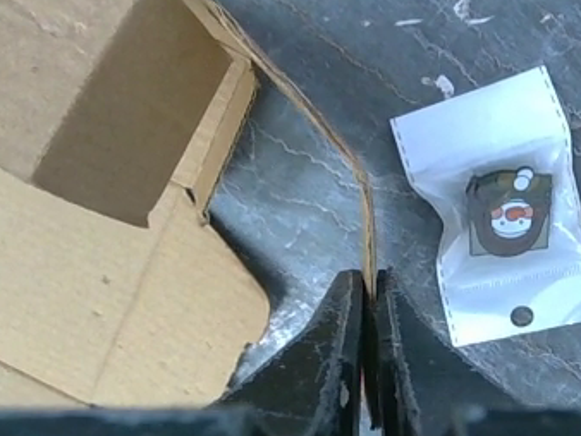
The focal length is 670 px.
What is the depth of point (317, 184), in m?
0.223
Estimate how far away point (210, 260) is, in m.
0.228
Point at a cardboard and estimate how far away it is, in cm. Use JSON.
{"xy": [42, 91], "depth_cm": 11.9}
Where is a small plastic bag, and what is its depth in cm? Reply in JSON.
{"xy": [485, 153], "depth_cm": 20.7}
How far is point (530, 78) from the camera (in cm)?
20.9
